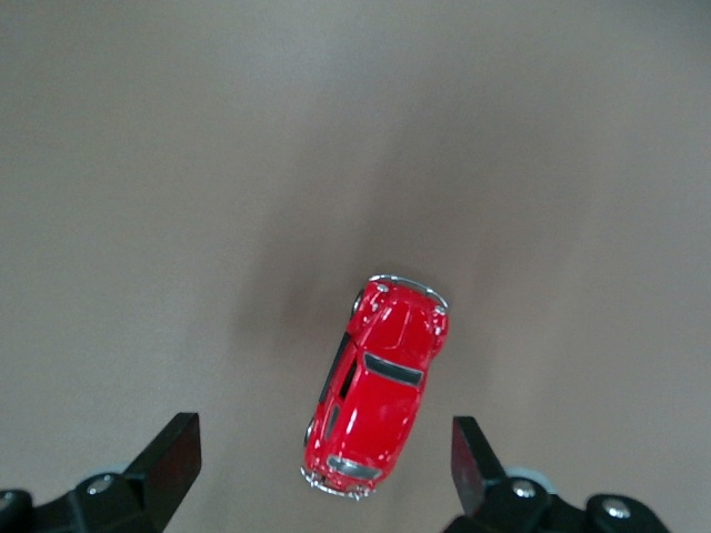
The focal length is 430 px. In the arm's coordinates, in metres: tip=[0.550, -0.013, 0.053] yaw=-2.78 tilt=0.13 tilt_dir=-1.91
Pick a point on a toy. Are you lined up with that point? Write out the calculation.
Toy: at (378, 388)
Where the gripper would land: (328, 397)
Gap right in the image: about 0.022 m
Gap up in the image: about 0.007 m
Image right, in the arm's axes = (cos(yaw), sin(yaw)) = (cos(-2.78), sin(-2.78)) = (-0.935, -0.354)
Image up, in the arm's axes = (-sin(yaw), cos(yaw)) = (0.354, -0.935)
Move = gap right * image right + gap up * image up = 0.022 * (-0.935, -0.354) + 0.007 * (0.354, -0.935) = (-0.018, -0.014) m
Target = tip + move = (0.550, -0.013) + (-0.018, -0.014) = (0.532, -0.027) m
Distance to move = sqrt((-0.018)^2 + (-0.014)^2) = 0.023 m
Lined up (within 0.02 m)? 0.023 >= 0.02, so no
